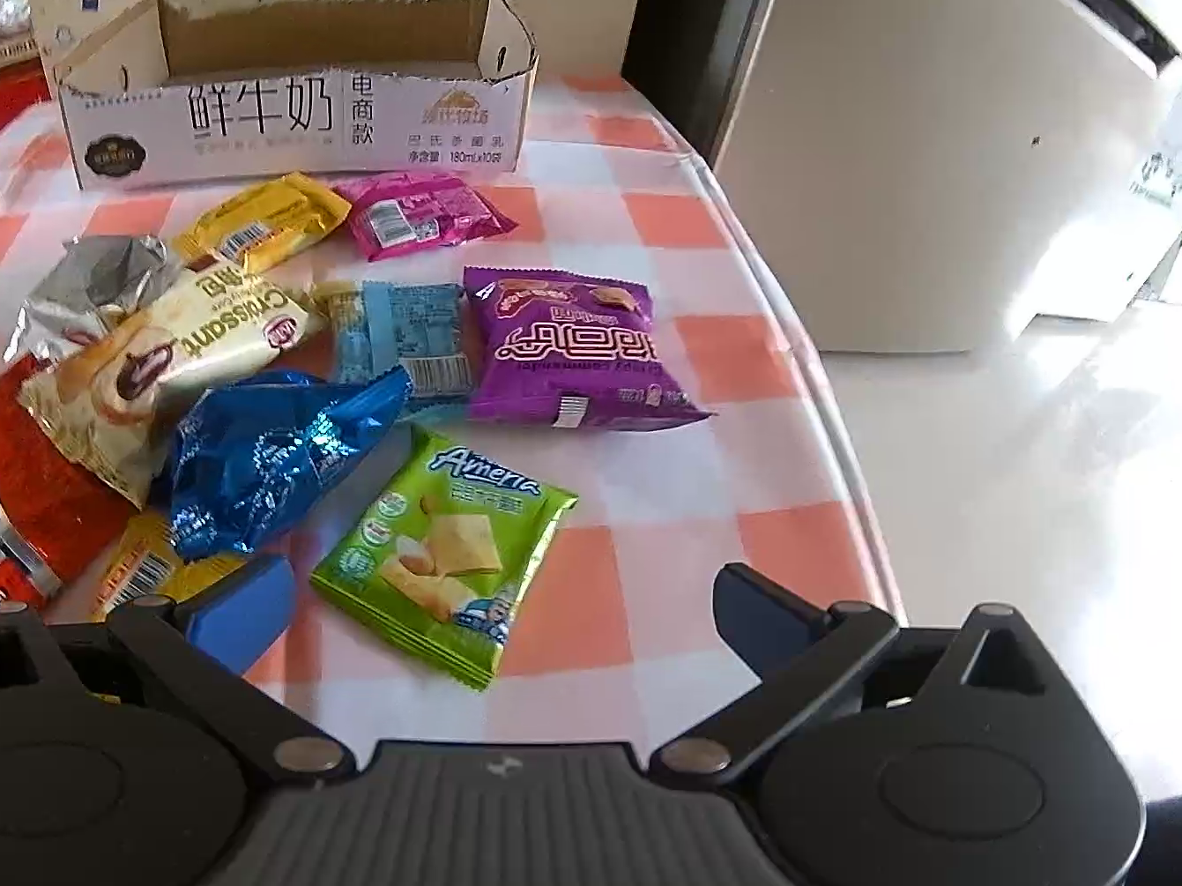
Would a finger opening of 3 cm be too small for the pink packet located at (402, 213)? Yes or no?
Answer: Yes.
To get to the green packet located at (436, 567), must the cardboard box located at (167, 93) move right or left in the picture?
Answer: Right.
Which horizontal direction does the cardboard box located at (167, 93) take toward the pink packet located at (402, 213) in this image, right or left?
Answer: Right.
With the pink packet located at (402, 213) as the destination, does the green packet located at (436, 567) travel closer to the camera or farther from the camera?
Answer: Farther.
Is the green packet located at (436, 567) narrow enough for the jaws at an opening of 13 cm? Yes or no?
Answer: Yes.
